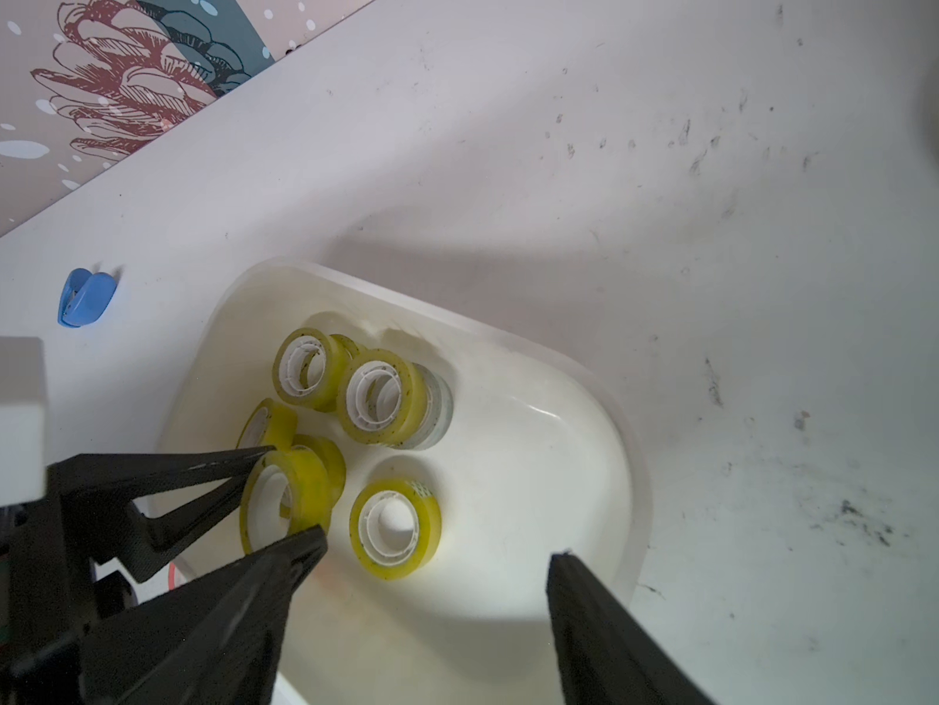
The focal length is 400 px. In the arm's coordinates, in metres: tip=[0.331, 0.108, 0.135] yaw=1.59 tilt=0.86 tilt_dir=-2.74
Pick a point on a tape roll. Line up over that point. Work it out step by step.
Tape roll: at (395, 512)
Going straight down, the gripper lands at: (513, 529)
Offset right in the picture ≈ -0.069 m
Offset up in the picture ≈ 0.005 m
Picture right, in the arm's axes = (cos(yaw), sin(yaw)) = (cos(1.59), sin(1.59)) = (-0.019, 1.000)
Picture up, in the arm's axes = (-sin(yaw), cos(yaw)) = (-1.000, -0.019)
Move = offset right * picture right + offset up * picture up = -0.069 * (-0.019, 1.000) + 0.005 * (-1.000, -0.019) = (-0.004, -0.069) m
Target = tip + move = (0.331, 0.108) + (-0.004, -0.069) = (0.327, 0.039) m
Length of the move = sqrt((-0.004)^2 + (-0.069)^2) = 0.069 m
Lined up already (within 0.02 m)? 0.069 >= 0.02, so no
